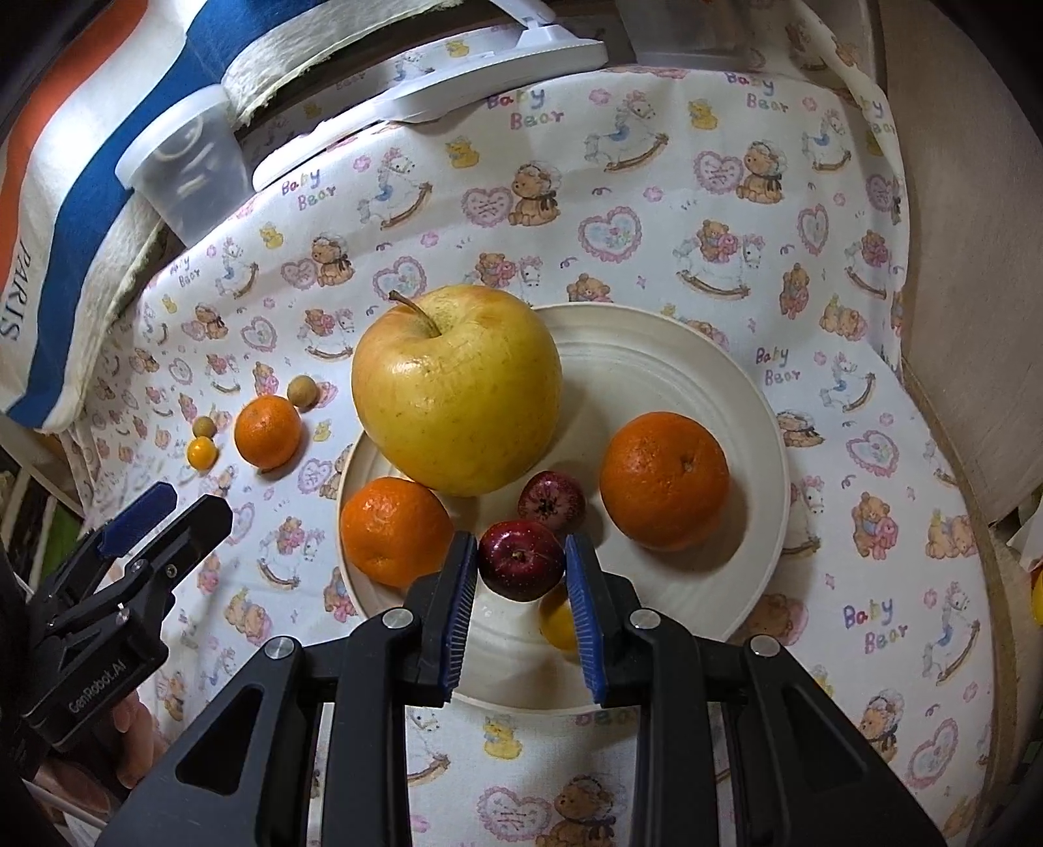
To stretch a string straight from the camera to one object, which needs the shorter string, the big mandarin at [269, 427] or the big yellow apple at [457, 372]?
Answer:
The big yellow apple
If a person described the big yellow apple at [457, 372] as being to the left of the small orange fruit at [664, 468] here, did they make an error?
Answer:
No
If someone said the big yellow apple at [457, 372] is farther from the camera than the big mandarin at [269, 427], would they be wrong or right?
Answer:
Wrong
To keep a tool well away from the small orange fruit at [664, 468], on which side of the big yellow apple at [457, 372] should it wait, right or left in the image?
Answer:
Left
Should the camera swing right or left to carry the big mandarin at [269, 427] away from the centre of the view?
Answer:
Right
